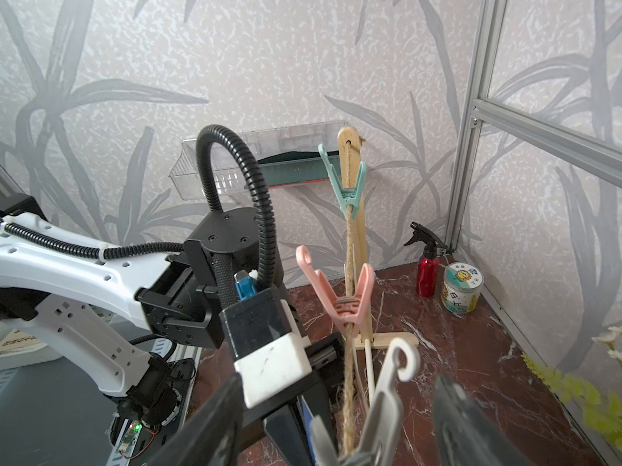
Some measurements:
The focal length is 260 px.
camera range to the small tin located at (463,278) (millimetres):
610
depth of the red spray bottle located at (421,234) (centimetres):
61
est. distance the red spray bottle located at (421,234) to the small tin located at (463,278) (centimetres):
13
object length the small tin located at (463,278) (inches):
4
